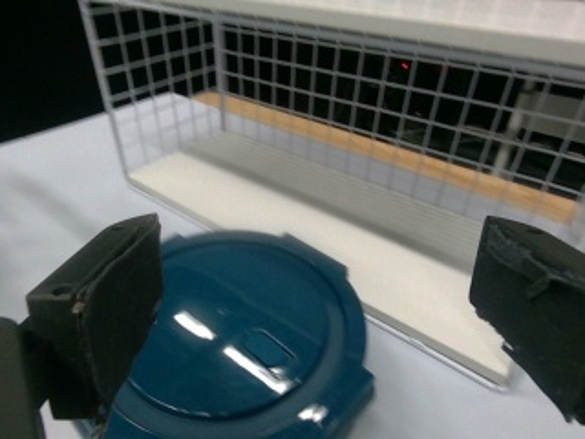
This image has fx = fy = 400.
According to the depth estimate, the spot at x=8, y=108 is 565 millimeters from the camera.
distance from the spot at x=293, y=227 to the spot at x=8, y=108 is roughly 497 millimeters
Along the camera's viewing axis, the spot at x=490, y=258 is 88 millimeters out.
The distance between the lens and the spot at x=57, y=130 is 544 millimeters.
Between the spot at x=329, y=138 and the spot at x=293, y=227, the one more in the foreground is the spot at x=293, y=227.
